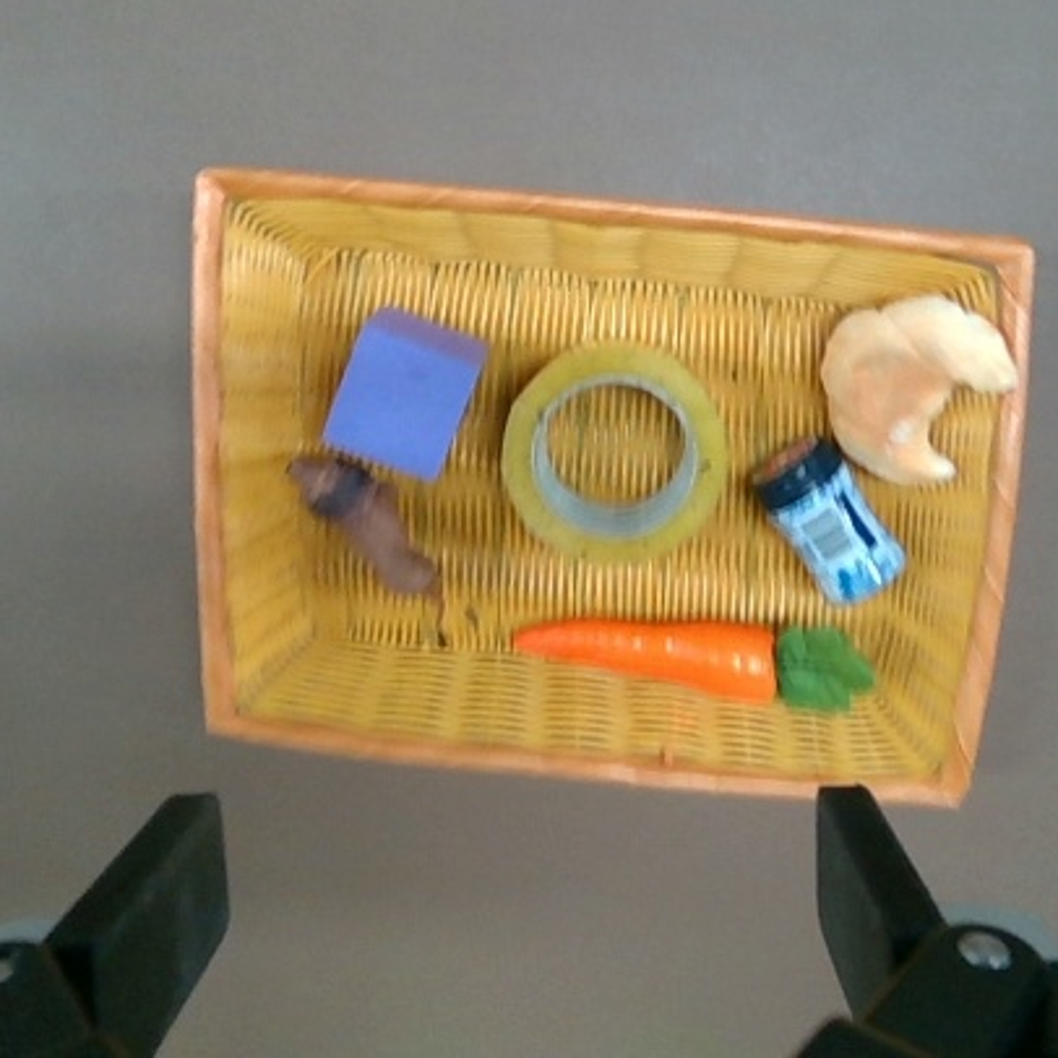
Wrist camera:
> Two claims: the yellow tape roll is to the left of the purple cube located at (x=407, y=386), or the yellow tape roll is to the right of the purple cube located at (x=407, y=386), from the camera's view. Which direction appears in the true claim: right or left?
right
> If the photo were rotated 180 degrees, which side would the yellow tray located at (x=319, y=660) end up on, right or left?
right
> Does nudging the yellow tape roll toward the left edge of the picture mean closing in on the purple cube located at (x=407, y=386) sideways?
yes
